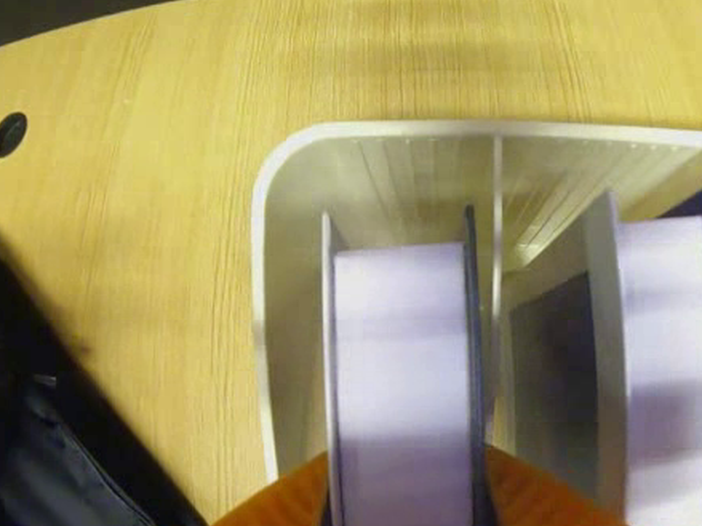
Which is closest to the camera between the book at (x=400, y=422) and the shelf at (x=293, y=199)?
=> The book.
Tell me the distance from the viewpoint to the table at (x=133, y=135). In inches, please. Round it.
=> 16 in.
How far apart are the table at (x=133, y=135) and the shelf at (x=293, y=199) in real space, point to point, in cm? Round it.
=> 28 cm.
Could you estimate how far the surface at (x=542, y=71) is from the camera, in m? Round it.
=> 0.34 m.
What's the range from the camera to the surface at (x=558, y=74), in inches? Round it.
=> 13 in.
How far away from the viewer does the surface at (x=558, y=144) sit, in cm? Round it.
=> 15 cm.
